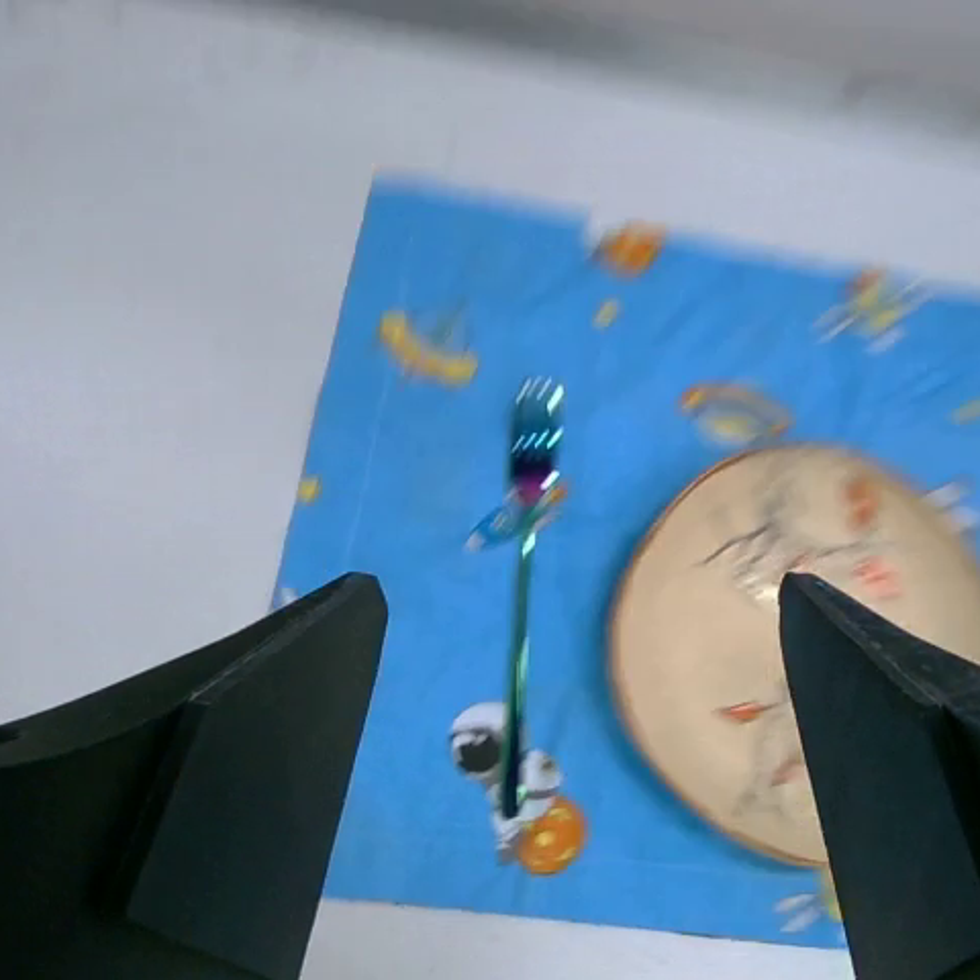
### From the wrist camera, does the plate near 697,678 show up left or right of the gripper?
Pretty sure it's right.

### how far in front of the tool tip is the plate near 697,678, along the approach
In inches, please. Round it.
4 in or so.

